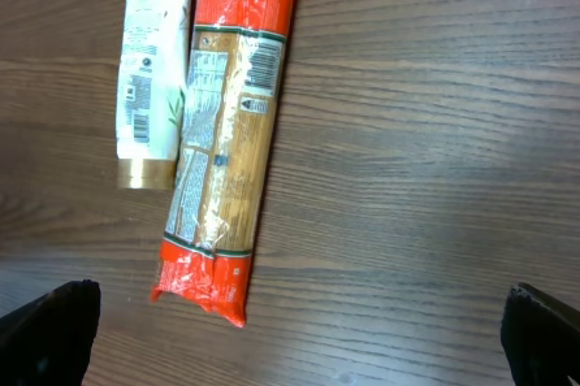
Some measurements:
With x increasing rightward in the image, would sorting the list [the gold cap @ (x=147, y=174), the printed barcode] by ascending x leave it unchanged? Yes.
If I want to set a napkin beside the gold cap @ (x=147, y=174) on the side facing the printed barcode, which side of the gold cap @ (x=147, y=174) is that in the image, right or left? Right.
